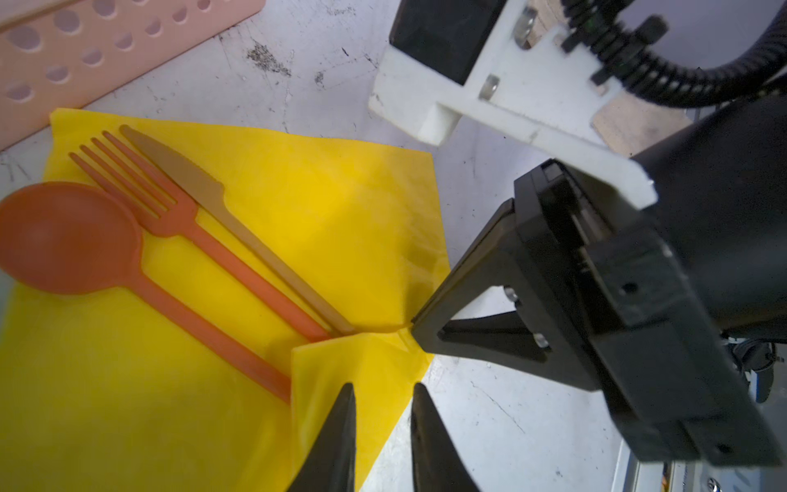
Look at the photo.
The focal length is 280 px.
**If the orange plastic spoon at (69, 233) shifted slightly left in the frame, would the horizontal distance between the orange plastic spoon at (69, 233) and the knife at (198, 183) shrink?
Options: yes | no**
no

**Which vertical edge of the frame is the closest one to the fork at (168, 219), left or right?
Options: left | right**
left

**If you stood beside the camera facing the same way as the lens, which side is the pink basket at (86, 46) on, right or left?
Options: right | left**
left

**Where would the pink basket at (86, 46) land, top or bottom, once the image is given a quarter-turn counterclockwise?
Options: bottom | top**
bottom

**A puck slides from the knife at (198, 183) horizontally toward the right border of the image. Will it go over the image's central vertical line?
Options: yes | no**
yes

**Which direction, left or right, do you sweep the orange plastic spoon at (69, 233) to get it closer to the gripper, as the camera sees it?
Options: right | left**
right

